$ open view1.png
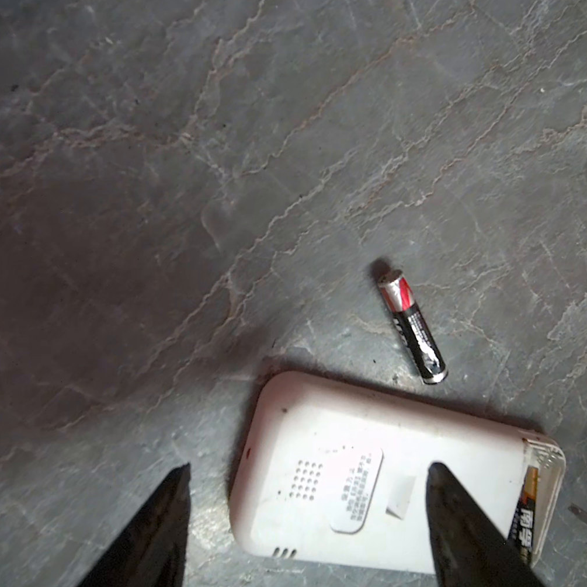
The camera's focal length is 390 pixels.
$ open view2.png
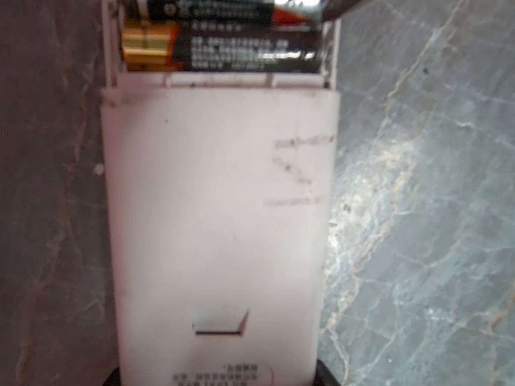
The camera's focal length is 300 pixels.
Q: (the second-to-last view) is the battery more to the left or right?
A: Right.
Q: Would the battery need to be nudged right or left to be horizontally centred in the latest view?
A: Right.
